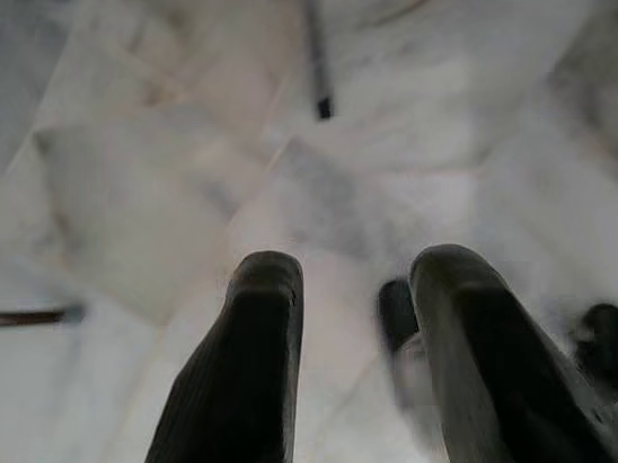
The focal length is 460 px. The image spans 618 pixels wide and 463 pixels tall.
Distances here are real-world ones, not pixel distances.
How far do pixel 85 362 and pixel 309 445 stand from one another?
13.93 inches

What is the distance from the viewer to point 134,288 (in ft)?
2.195

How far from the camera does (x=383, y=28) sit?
0.637 m

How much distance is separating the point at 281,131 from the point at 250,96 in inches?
2.63

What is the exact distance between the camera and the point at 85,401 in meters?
0.680

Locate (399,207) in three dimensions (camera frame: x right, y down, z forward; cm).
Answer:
(12.8, -3.3, 63.2)

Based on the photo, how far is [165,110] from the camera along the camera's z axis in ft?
2.193

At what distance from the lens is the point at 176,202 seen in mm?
665

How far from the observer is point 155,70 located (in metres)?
0.673

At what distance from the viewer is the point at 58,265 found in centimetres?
68.4

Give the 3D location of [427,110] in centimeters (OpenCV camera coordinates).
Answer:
(16.7, -16.9, 63.0)

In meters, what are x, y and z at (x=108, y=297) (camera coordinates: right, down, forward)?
(-0.293, 0.098, 0.673)

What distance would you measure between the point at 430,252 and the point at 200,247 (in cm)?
59.0

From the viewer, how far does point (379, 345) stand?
0.632 metres

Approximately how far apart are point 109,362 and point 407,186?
0.504 meters

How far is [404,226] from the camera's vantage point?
2.072 ft

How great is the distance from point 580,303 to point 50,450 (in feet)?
2.647

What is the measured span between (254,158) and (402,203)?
0.719ft
